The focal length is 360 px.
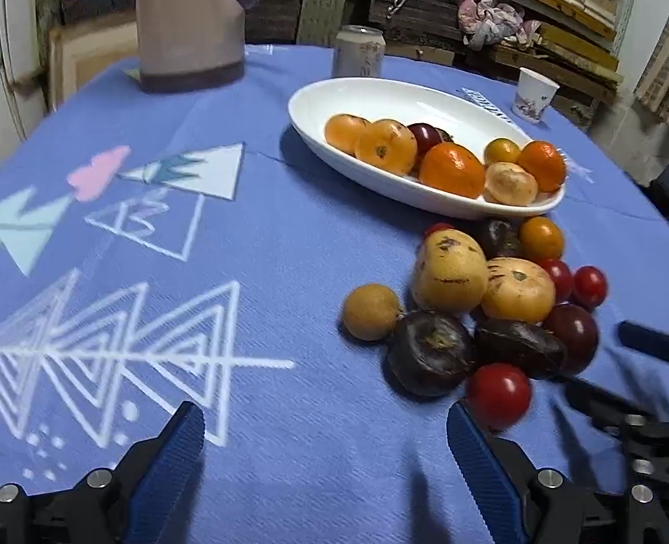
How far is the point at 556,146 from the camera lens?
450mm

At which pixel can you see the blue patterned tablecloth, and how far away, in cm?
(301, 286), 19.3 cm

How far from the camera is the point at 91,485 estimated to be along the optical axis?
5.9 centimetres

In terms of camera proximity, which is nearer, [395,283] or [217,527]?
[217,527]

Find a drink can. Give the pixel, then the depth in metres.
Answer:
(358, 49), 0.392 metres

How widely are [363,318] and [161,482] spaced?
0.362 feet

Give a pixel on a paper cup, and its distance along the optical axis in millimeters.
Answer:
(535, 94), 475 millimeters

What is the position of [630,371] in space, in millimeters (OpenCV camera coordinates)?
(207, 62, 180)

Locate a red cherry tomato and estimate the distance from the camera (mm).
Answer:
(498, 394), 136 mm

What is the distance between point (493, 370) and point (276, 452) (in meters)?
0.10

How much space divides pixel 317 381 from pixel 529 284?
123 millimetres

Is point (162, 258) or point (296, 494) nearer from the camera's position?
point (296, 494)

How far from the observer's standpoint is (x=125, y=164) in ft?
0.87

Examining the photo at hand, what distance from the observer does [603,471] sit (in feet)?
0.43

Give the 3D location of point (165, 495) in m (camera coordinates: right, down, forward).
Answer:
(-0.045, 0.058, 0.074)

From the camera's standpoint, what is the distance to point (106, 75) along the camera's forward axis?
458 mm

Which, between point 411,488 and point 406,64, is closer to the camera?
point 411,488

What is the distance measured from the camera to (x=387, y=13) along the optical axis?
3.709 ft

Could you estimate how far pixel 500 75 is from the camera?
48.66 inches

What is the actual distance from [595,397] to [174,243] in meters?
0.25

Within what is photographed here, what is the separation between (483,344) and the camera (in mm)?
155
